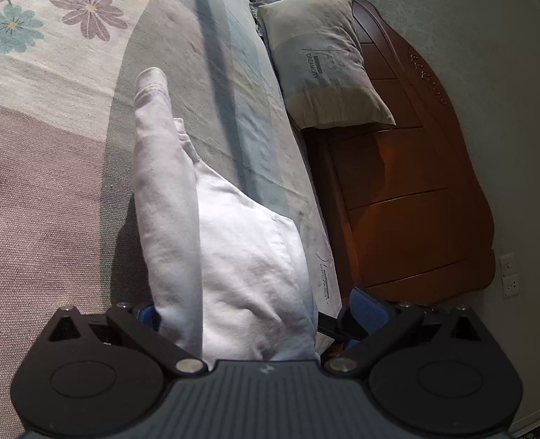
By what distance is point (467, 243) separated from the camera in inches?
28.17

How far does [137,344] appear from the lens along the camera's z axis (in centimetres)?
6.6

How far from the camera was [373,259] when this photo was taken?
0.779 metres

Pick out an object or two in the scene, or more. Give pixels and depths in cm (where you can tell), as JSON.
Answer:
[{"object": "carved reddish-brown wooden headboard", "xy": [410, 186], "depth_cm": 80.3}, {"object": "white cotton garment", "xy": [231, 256]}, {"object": "pale grey-and-cream pillow", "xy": [325, 63], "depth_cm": 74.5}, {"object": "grey-green woven bedspread", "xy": [51, 200], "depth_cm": 12.2}]

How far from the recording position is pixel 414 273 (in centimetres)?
73.0

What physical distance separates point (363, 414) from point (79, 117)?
0.241 m

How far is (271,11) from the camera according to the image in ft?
2.740

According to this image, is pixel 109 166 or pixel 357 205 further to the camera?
pixel 357 205

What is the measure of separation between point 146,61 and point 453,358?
0.358 m

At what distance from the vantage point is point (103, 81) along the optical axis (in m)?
0.184

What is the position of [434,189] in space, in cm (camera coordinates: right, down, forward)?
(58.1, -10.9, 78.4)

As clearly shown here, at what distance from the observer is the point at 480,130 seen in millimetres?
806

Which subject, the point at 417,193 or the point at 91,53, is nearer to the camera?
the point at 91,53

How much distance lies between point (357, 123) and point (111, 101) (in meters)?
0.815

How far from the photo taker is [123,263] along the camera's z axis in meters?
0.167

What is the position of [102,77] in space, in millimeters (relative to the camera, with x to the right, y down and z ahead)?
(-159, -136, 182)

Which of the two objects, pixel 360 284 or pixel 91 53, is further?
pixel 360 284

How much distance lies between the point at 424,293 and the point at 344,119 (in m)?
0.628
